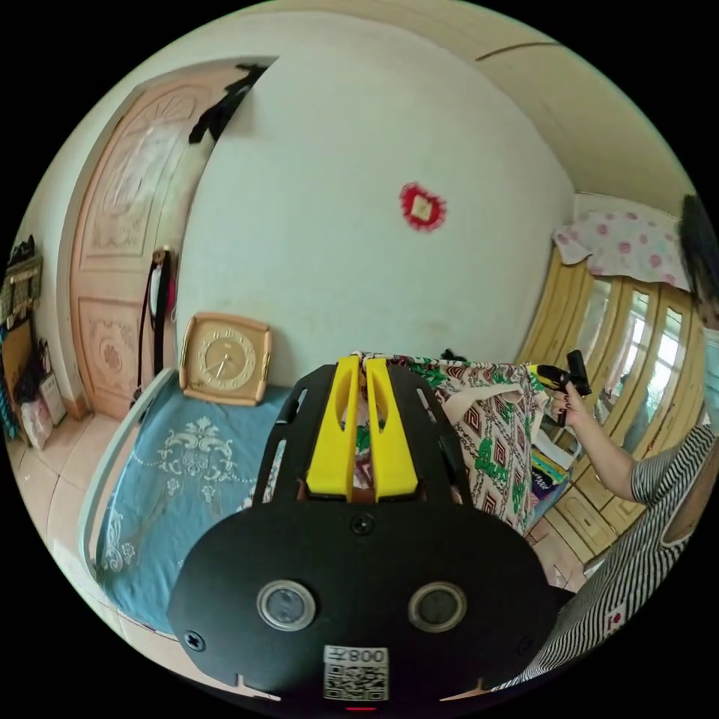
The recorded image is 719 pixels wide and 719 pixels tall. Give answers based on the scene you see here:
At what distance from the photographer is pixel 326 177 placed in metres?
0.690

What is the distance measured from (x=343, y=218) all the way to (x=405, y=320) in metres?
0.603

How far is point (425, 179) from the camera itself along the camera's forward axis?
802mm

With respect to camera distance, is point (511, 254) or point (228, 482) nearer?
point (228, 482)

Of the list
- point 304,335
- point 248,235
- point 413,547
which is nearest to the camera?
point 413,547

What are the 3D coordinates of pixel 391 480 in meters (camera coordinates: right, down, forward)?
(0.009, 0.038, 0.063)

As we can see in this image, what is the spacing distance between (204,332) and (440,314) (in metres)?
1.220

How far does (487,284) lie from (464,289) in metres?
0.217

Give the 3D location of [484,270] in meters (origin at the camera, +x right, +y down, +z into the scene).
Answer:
(0.786, -0.606, 1.145)

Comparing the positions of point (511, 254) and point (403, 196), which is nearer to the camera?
point (403, 196)

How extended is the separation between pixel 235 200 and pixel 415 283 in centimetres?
94.6

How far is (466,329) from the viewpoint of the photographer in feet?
4.224

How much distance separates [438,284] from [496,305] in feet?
1.880

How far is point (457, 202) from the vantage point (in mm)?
900

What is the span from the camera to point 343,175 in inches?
27.77

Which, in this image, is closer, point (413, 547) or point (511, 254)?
point (413, 547)

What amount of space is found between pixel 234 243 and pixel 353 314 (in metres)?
0.641

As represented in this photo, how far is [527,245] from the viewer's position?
1174mm

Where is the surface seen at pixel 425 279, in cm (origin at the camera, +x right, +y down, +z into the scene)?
(33.2, -45.5, 104.7)

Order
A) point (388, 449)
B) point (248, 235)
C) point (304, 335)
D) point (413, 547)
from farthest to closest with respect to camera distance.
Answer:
point (304, 335) → point (248, 235) → point (388, 449) → point (413, 547)

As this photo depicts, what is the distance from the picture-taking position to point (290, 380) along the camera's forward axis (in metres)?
1.044

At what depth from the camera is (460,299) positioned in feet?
3.850

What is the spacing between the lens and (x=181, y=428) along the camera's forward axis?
582mm
